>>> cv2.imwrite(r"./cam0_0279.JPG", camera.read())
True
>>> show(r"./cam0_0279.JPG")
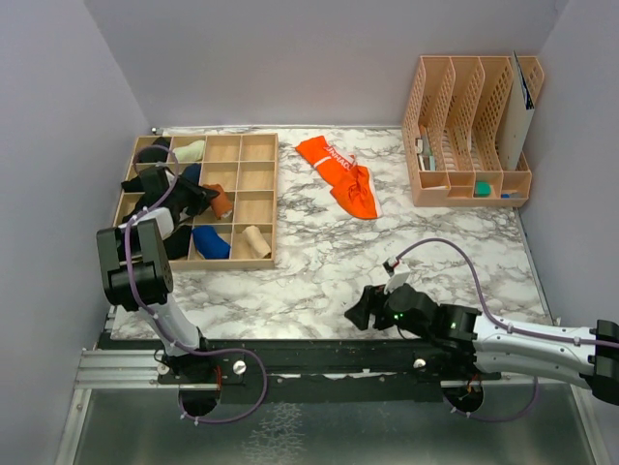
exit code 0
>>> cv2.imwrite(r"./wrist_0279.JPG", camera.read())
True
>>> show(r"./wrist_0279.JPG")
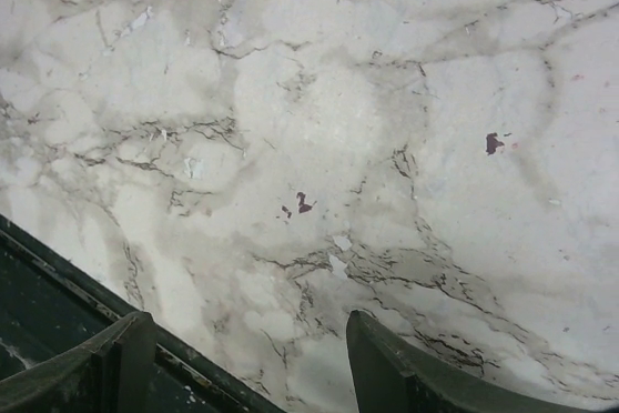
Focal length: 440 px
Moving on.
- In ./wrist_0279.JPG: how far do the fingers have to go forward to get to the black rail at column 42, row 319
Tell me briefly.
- The black rail at column 42, row 319: 8.7 centimetres.
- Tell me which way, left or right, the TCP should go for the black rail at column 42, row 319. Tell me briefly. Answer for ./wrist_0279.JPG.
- The answer is left.
